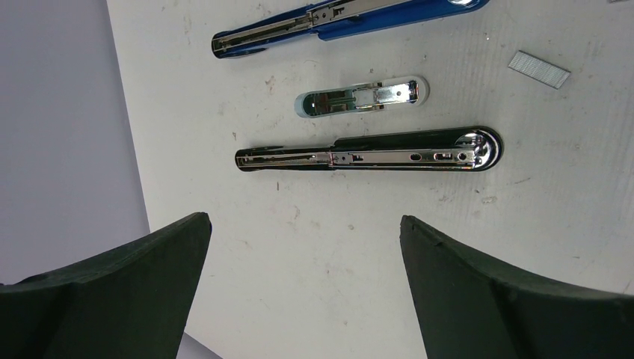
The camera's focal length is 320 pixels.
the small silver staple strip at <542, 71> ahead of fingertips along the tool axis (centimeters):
12.1
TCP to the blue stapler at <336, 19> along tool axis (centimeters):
20.3
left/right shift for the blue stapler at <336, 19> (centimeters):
2.1 to the right
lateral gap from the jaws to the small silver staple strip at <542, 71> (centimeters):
16.1 to the right
